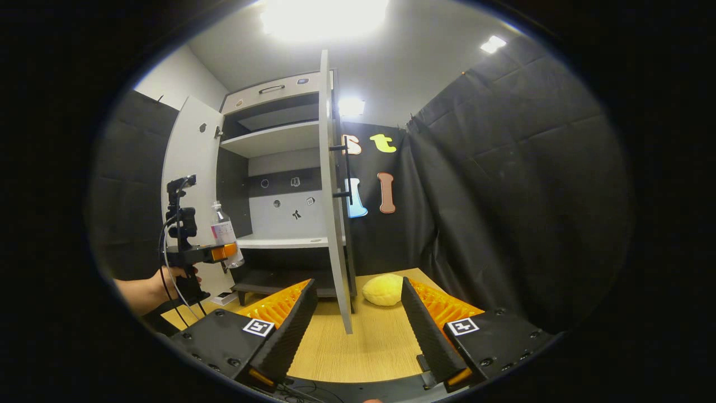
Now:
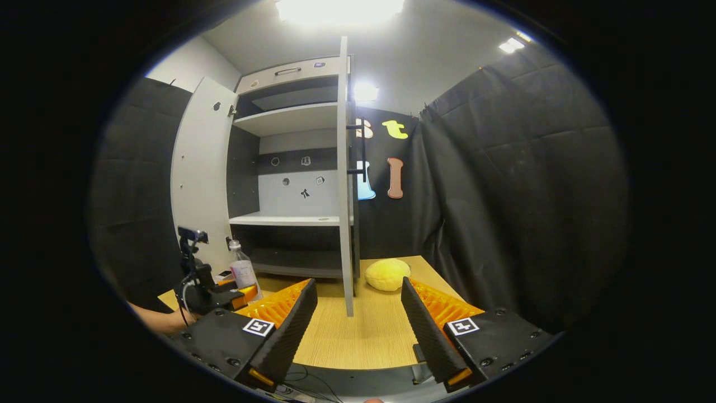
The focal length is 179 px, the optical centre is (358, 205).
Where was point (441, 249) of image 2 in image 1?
[438, 259]
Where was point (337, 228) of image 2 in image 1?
[327, 249]
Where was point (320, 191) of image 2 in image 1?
[311, 211]
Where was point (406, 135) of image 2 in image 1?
[394, 148]
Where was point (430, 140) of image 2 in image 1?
[418, 151]
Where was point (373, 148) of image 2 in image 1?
[362, 164]
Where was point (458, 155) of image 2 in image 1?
[447, 164]
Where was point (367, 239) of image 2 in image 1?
[362, 257]
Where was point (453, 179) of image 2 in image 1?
[444, 189]
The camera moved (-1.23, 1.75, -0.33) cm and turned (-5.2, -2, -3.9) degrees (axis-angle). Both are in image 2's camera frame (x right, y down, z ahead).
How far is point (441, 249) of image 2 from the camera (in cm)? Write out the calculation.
In image 1: (438, 259)
Lens distortion: too large to triangulate
Depth by eye ~ 116.1 cm
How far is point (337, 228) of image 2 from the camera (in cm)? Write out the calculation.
In image 1: (327, 249)
Lens distortion: too large to triangulate
Depth by eye ~ 81.8 cm
